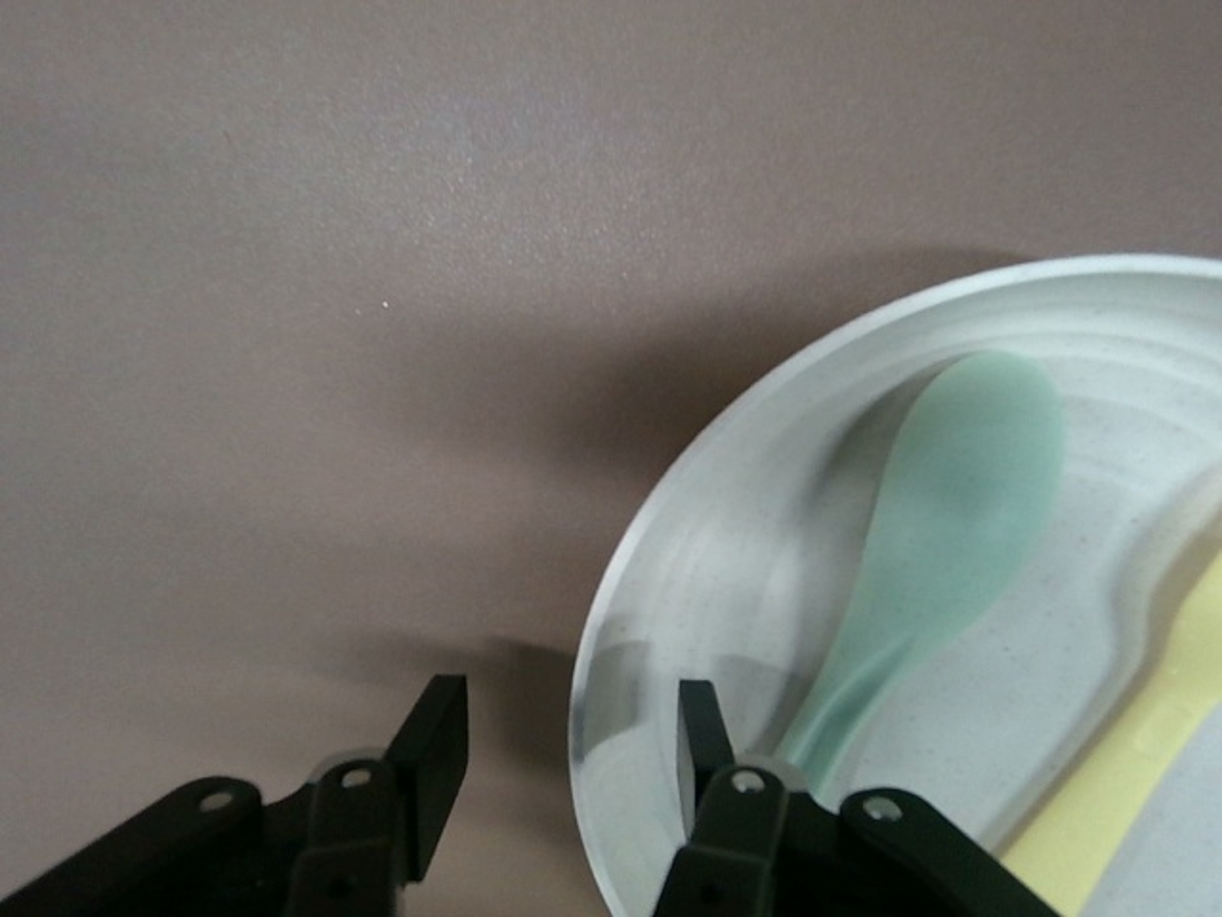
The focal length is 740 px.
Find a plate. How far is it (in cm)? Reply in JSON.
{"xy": [728, 581], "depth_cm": 16.4}
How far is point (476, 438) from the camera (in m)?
0.171
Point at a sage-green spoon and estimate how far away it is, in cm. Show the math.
Pixel: (974, 463)
Edges: (863, 555), (992, 603)
Size in the image = √((992 - 863)² + (603 - 555)²) = 138 px
True size ≈ 3.0 cm
Depth = focal length · true size / size in the image = 740 · 3.0 / 138 = 16.1 cm
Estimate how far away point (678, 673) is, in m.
0.168
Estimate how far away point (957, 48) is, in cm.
15.1
